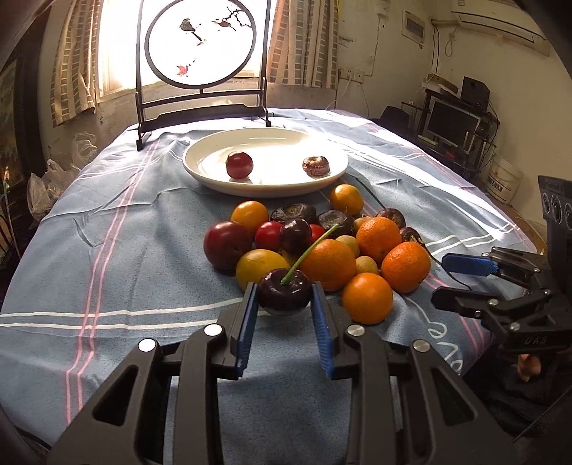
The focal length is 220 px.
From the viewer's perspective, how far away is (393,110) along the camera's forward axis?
1.165m

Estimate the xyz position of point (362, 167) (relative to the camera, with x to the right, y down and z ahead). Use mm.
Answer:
(144, -122, 370)

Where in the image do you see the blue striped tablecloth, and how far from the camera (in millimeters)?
[107,250], 183 millimeters

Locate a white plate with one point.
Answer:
(200, 168)

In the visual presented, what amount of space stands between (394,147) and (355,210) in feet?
1.363

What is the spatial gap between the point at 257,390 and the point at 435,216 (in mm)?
330

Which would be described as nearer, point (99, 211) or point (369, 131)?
point (99, 211)

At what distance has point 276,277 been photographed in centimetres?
11.6

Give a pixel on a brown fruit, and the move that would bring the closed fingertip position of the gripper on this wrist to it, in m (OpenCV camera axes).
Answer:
(315, 166), offset (0.047, -0.133, 0.175)

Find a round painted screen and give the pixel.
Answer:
[202, 43]

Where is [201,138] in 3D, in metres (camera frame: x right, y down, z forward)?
(-0.149, -0.172, 0.349)

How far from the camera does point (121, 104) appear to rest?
2.731 feet

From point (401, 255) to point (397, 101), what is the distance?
5.662 ft

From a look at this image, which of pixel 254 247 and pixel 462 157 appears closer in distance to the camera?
pixel 254 247

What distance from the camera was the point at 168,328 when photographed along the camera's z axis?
0.136 meters

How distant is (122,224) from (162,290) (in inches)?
4.99

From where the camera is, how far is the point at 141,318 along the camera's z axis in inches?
5.40

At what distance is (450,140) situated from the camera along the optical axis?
114.9 centimetres

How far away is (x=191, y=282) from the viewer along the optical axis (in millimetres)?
170

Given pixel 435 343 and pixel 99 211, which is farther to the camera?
pixel 99 211

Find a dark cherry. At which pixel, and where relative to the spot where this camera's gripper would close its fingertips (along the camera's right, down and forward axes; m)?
(285, 292), offset (0.001, -0.007, -0.025)

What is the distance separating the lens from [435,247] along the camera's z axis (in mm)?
217

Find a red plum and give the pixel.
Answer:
(240, 165)
